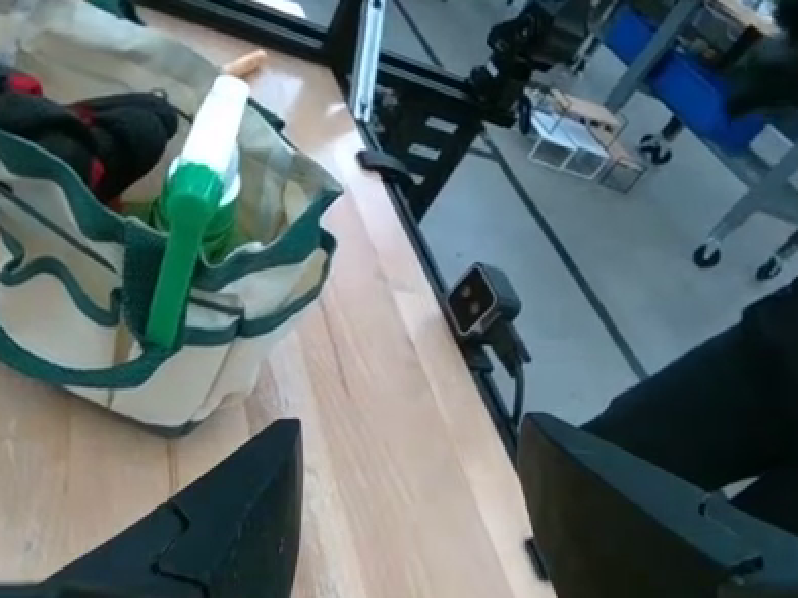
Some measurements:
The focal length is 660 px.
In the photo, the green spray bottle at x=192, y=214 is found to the left of the gripper.
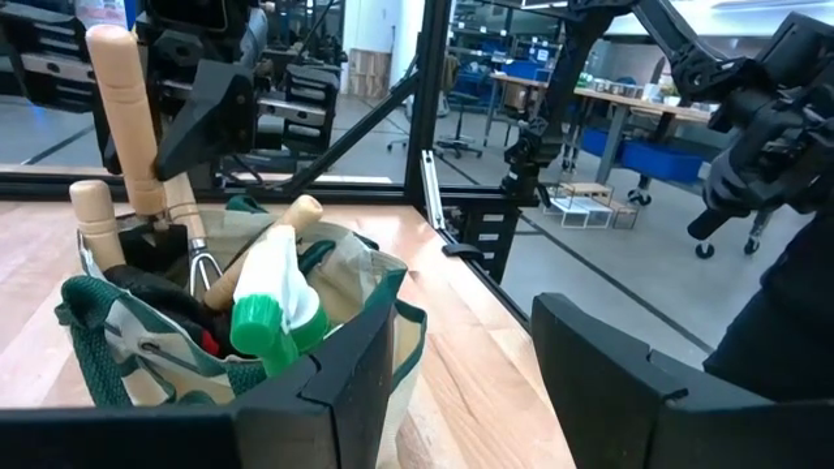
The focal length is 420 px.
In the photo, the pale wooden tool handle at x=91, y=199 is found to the left of the gripper.
